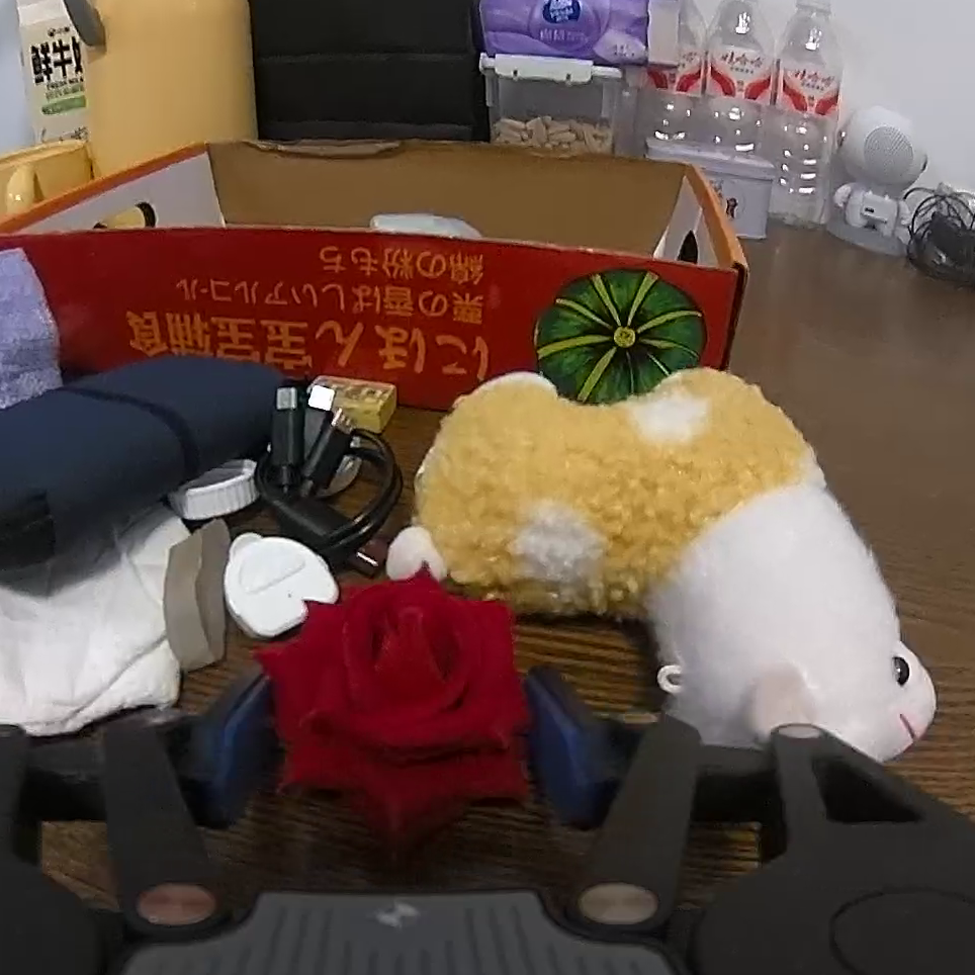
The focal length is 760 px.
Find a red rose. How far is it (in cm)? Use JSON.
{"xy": [401, 709], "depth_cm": 11.9}
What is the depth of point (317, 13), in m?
0.541
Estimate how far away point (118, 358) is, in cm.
31.8
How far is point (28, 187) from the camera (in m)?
0.469
